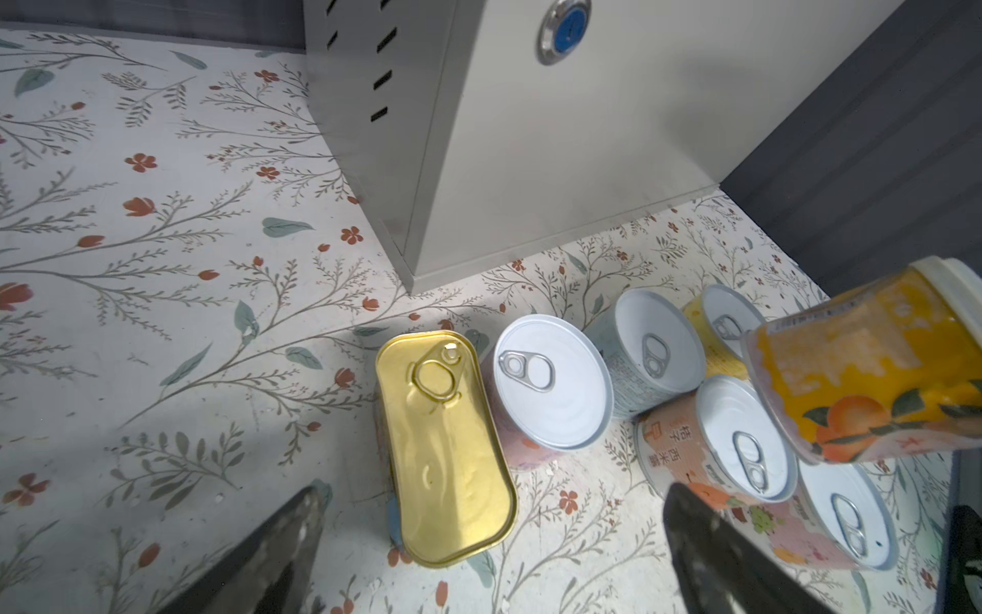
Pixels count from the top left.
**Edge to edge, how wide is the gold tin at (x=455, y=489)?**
5.3 cm

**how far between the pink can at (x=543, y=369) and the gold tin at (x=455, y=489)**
7.4 cm

